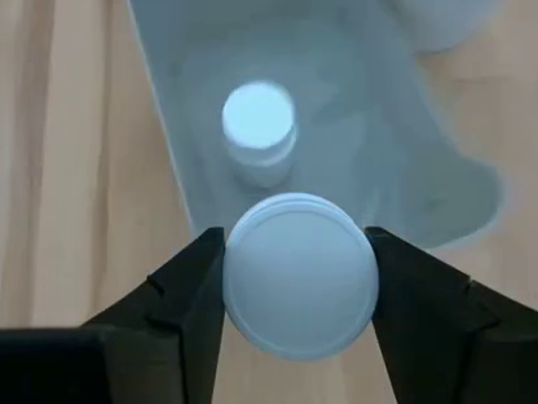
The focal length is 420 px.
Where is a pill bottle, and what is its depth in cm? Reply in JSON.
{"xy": [300, 276], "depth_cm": 9.2}
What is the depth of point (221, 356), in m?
0.241
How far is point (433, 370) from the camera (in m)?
0.069
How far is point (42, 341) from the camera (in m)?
0.034
